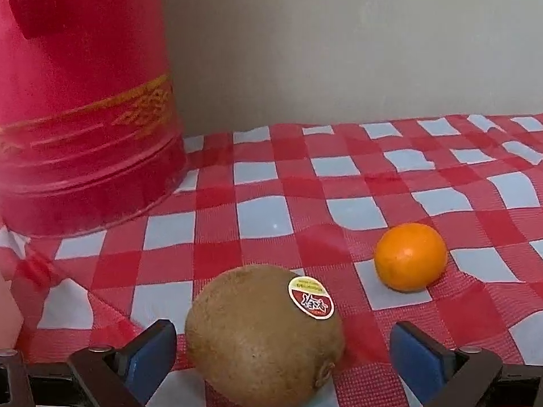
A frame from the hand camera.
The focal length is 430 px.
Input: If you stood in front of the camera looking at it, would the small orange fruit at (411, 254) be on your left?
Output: Yes
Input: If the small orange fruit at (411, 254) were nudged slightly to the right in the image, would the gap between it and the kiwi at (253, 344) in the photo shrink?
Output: No
